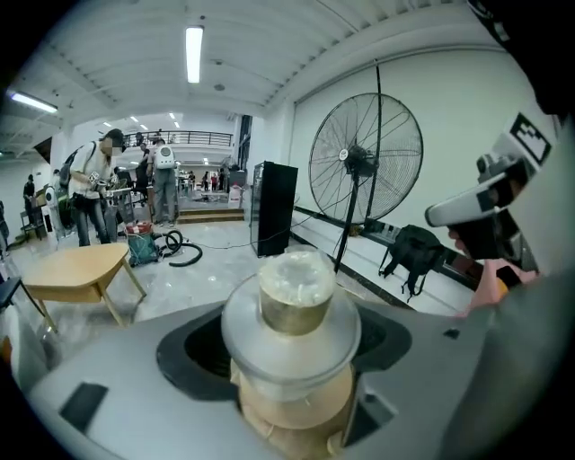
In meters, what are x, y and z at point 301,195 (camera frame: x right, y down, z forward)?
(0.262, -0.644, 2.428)

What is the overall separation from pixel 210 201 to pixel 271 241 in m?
3.028

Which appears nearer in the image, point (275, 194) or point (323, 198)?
point (323, 198)

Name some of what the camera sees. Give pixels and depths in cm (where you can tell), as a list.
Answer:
- wooden table (76,269)
- tall fan (367,157): 69.4 cm
- small container (292,301)
- black box (274,209): 151.4 cm

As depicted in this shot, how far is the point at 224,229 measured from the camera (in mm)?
2434

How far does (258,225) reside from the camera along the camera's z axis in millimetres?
1518

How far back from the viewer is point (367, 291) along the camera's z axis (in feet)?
4.057

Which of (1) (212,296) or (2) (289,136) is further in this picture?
(2) (289,136)

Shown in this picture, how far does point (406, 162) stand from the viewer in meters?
0.579

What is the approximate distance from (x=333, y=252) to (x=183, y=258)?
183.9 centimetres

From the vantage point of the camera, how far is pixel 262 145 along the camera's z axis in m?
3.283

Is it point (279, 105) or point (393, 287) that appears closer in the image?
point (393, 287)

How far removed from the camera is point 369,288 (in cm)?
125.2

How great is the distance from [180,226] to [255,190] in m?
1.917

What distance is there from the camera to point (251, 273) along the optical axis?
1.344 meters

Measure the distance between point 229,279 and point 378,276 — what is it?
1472mm

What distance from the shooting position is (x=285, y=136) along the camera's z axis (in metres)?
2.405

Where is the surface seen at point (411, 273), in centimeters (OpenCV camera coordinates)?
(100.5, 35.1, 84.4)
